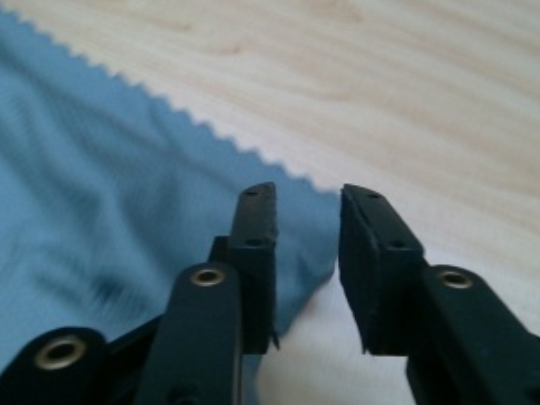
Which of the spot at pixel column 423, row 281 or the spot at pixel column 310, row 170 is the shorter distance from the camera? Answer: spot at pixel column 423, row 281
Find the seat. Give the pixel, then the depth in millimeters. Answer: no seat in this image
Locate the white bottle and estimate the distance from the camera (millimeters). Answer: no white bottle visible
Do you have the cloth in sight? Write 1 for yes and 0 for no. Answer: 1
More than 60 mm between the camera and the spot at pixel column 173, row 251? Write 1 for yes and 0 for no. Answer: 1
